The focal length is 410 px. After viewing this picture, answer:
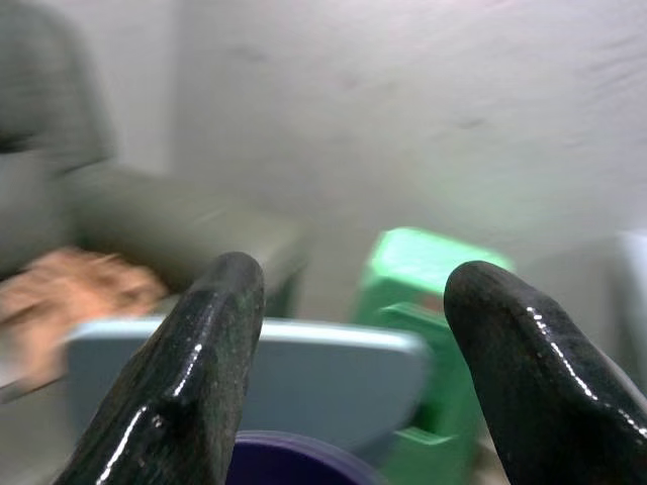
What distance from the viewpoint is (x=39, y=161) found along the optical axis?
86.8 cm

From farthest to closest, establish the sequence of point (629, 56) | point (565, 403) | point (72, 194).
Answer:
point (72, 194)
point (629, 56)
point (565, 403)

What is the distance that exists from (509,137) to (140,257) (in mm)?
815

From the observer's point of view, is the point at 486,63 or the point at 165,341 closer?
the point at 165,341

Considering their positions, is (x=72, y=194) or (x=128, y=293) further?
(x=72, y=194)

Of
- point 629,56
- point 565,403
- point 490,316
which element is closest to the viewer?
point 565,403

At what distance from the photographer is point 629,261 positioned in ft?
2.286

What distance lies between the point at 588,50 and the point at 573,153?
0.640 ft

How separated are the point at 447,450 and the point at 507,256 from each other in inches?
17.24

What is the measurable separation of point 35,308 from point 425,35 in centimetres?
97.2

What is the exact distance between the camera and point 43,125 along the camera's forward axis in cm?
87.6

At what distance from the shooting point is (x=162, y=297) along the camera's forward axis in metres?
0.786

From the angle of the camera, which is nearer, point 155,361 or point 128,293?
point 155,361

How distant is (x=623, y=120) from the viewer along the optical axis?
0.783 metres

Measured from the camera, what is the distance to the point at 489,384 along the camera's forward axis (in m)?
0.081

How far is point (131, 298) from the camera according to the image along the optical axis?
0.764 meters

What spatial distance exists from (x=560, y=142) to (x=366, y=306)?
522 mm

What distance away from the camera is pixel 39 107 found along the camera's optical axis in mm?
863

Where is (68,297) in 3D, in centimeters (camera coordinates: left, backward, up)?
(49.2, -75.9, -10.4)

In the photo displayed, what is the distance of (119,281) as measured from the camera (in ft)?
2.548

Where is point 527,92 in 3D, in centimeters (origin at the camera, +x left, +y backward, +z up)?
(-40.9, -84.3, 31.1)

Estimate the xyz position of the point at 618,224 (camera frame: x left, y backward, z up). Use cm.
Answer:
(-57.8, -81.5, 3.5)

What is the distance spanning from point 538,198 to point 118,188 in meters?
0.917
